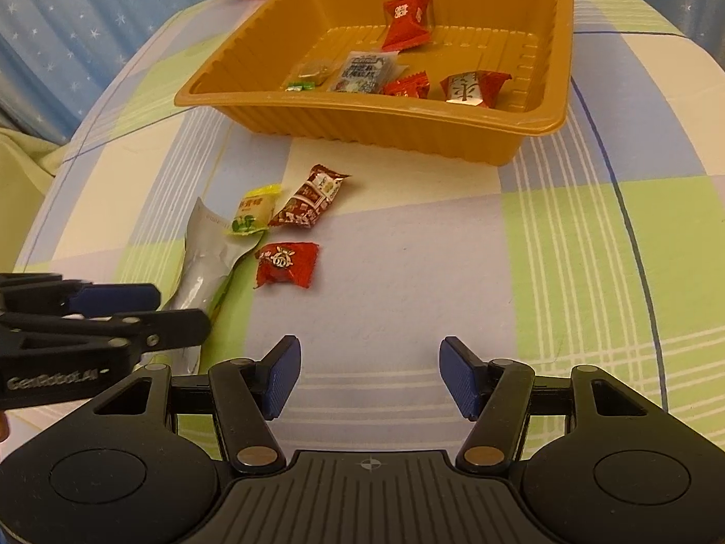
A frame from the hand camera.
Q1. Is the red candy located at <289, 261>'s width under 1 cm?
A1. no

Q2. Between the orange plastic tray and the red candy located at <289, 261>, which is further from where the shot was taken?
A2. the orange plastic tray

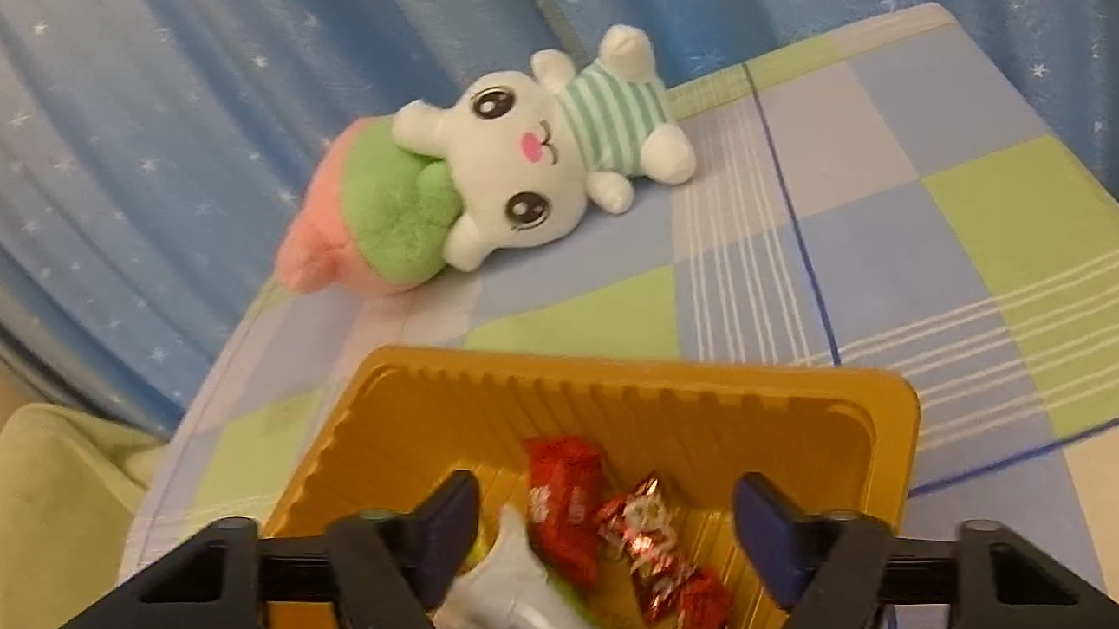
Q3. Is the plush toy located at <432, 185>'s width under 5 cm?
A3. no

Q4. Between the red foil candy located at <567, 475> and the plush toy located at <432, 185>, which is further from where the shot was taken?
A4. the plush toy

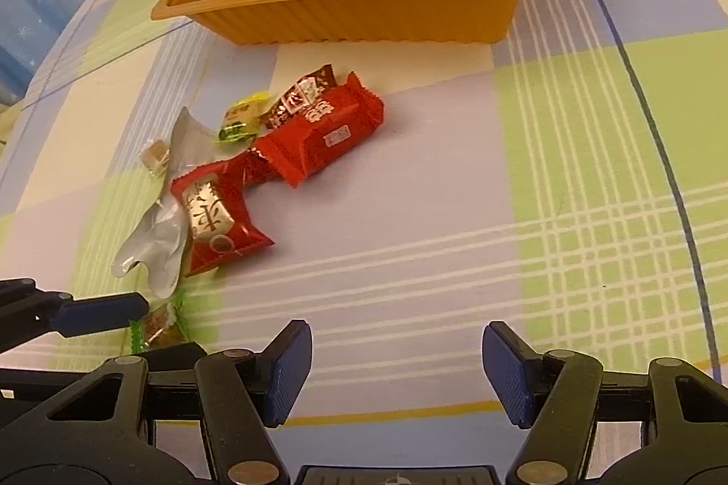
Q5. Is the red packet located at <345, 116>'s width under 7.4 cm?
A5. yes

